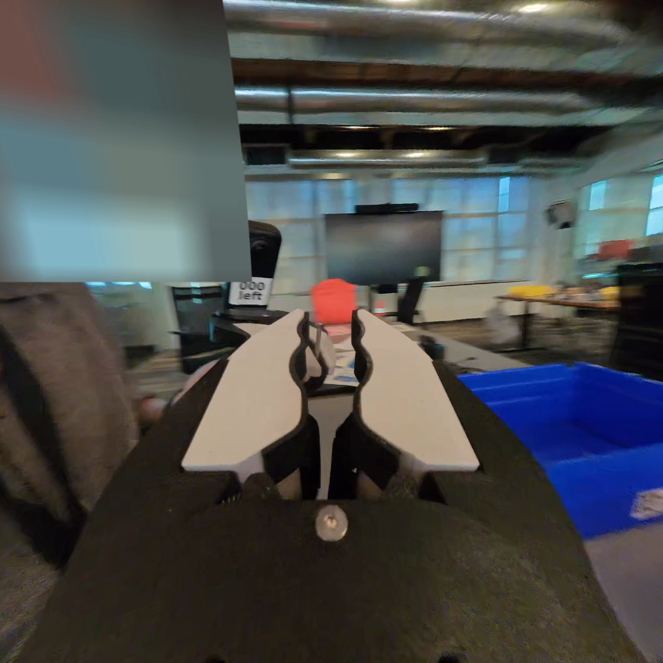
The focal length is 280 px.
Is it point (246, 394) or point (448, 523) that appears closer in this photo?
point (448, 523)

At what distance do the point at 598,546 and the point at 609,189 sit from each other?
23.608ft

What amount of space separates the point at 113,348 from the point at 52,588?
0.651 feet

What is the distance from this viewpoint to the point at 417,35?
2.15 metres

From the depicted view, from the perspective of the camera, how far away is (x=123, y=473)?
0.06m

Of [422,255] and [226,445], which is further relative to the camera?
[422,255]

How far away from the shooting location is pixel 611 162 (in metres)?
4.50

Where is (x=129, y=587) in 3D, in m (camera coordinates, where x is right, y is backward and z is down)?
(-0.031, -0.042, 0.039)

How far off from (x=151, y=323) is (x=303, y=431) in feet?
17.47

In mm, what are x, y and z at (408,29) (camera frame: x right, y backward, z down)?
(580, -2092, -2274)

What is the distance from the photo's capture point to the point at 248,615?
0.04 metres

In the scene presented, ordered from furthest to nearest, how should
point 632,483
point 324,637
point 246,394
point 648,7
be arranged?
1. point 648,7
2. point 632,483
3. point 246,394
4. point 324,637

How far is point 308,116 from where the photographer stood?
2.97 m

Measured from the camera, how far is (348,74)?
2.95 m

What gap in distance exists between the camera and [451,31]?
7.017 ft

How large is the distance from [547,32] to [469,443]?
3.67m

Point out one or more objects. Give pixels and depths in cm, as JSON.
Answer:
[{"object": "screw", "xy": [318, 335], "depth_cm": 18.9}]

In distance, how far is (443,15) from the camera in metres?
2.02
